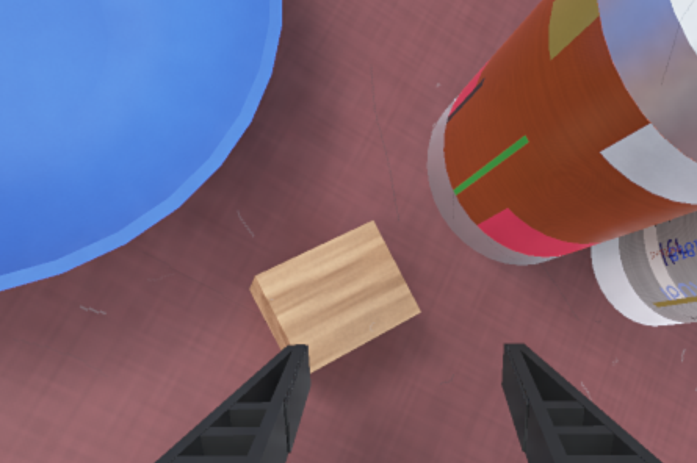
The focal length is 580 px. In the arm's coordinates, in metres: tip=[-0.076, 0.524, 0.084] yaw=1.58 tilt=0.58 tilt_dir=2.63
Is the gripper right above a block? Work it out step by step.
Block: at (335, 296)
Spot straight below the gripper: (353, 367)
Error right in the image ~ -0.011 m
Error up in the image ~ 0.018 m
Image right, in the arm's axes = (cos(yaw), sin(yaw)) = (cos(1.58), sin(1.58)) = (-0.009, 1.000)
Image up, in the arm's axes = (-sin(yaw), cos(yaw)) = (-1.000, -0.009)
Move = error right * image right + error up * image up = -0.011 * (-0.009, 1.000) + 0.018 * (-1.000, -0.009) = (-0.018, -0.011) m
New position = tip + move = (-0.076, 0.524) + (-0.018, -0.011) = (-0.094, 0.513) m
Distance to move = sqrt((-0.018)**2 + (-0.011)**2) = 0.021 m
Lined up (within 0.02 m)? 0.021 >= 0.02, so no
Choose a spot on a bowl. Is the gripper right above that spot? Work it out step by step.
Bowl: at (68, 78)
Spot straight below the gripper: (353, 367)
Error right in the image ~ -0.081 m
Error up in the image ~ 0.078 m
Image right, in the arm's axes = (cos(yaw), sin(yaw)) = (cos(1.58), sin(1.58)) = (-0.009, 1.000)
Image up, in the arm's axes = (-sin(yaw), cos(yaw)) = (-1.000, -0.009)
Move = error right * image right + error up * image up = -0.081 * (-0.009, 1.000) + 0.078 * (-1.000, -0.009) = (-0.077, -0.082) m
New position = tip + move = (-0.076, 0.524) + (-0.077, -0.082) = (-0.153, 0.442) m
Distance to move = sqrt((-0.077)**2 + (-0.082)**2) = 0.112 m
Lined up (within 0.02 m)? 0.112 >= 0.02, so no
